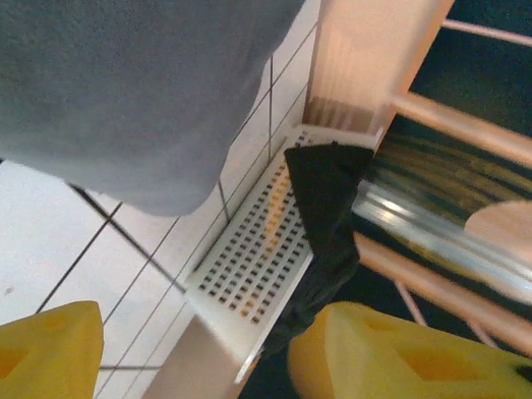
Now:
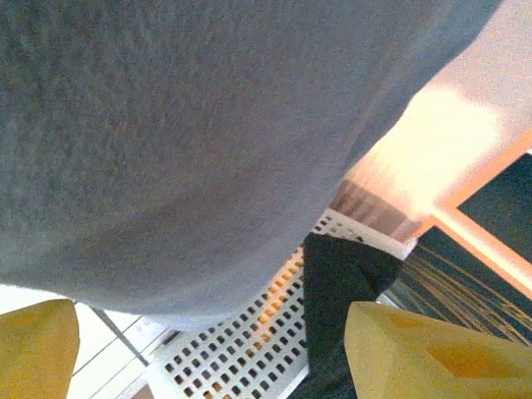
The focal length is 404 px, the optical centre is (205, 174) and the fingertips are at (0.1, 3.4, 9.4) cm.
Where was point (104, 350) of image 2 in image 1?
[138, 277]
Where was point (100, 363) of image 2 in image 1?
[138, 292]
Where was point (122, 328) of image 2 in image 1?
[150, 250]
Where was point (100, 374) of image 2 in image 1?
[142, 305]
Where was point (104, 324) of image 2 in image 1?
[129, 245]
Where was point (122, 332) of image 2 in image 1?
[151, 255]
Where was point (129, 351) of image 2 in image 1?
[164, 278]
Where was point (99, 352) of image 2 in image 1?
[134, 280]
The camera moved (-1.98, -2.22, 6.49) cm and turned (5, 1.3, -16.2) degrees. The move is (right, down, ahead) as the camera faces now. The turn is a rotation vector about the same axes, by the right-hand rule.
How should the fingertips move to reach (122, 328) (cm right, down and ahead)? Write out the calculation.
Match in image 1: (150, 250)
Lens distortion: small
Without the rotation = (150, 250) rotated by (-5, -1.3, 16.2) degrees = (115, 267)
Shift in y = 267 − 328 = -61 px
Pixels from centre = 267 − 174 = 93 px
Depth = (focal length × move down − pixels from centre × move ahead) ÷ shift = (404 × (-2.22) − 93 × 6.49) ÷ (-61) = (-896.88 − 603.57) ÷ (-61) = -1500.45 ÷ (-61) = 24.6 cm
Right of the camera = (x − centre x) × depth ÷ focal length = (122 − 205) × 24.6 ÷ 404 = -5.1 cm
Down from the camera = (y − centre y) × depth ÷ focal length = (328 − 174) × 24.6 ÷ 404 = 9.4 cm
From the fingertips = (right, down, depth) − fingertips = (-5.1, 9.4, 24.6) − (0.1, 3.4, 9.4) = (-5.2, 6.0, 15.2) cm
Is that point where the fingertips would close? no
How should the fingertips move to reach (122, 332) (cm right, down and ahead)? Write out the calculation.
Match in image 1: (151, 255)
Lens distortion: small
Without the rotation = (151, 255) rotated by (-5, -1.3, 16.2) degrees = (115, 272)
Shift in y = 272 − 332 = -60 px
Pixels from centre = 272 − 174 = 98 px
Depth = (focal length × move down − pixels from centre × move ahead) ÷ shift = (404 × (-2.22) − 98 × 6.49) ÷ (-60) = (-896.88 − 636.02) ÷ (-60) = -1532.9 ÷ (-60) = 25.5 cm
Right of the camera = (x − centre x) × depth ÷ focal length = (122 − 205) × 25.5 ÷ 404 = -5.2 cm
Down from the camera = (y − centre y) × depth ÷ focal length = (332 − 174) × 25.5 ÷ 404 = 10.0 cm
From the fingertips = (right, down, depth) − fingertips = (-5.2, 10.0, 25.5) − (0.1, 3.4, 9.4) = (-5.3, 6.6, 16.1) cm
Is that point where the fingertips would close? no
